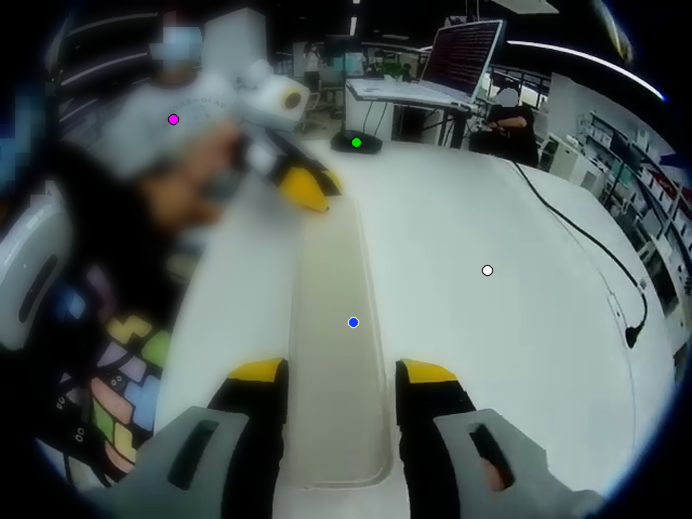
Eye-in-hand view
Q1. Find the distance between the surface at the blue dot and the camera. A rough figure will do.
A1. 5 inches

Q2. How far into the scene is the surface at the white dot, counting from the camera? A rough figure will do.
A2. 8 inches

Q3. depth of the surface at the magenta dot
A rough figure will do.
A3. 15 inches

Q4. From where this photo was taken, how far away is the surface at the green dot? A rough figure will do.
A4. 15 inches

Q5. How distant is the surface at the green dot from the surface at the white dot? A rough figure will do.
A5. 12 inches

